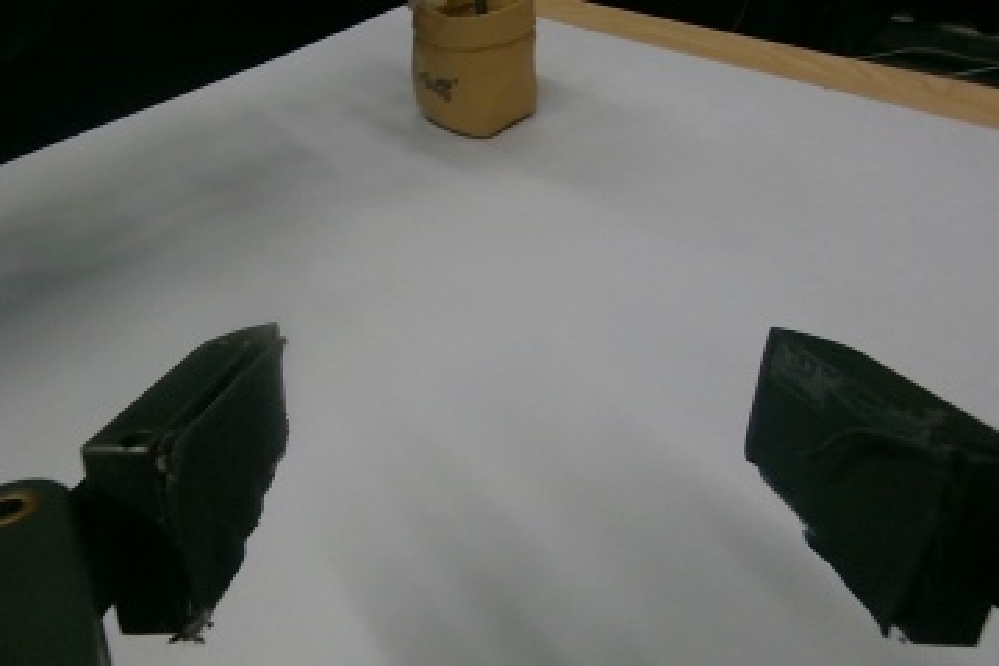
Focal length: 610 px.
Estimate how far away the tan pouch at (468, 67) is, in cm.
38.1
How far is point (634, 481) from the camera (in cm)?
21.1
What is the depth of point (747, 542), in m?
0.19
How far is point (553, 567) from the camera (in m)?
0.19
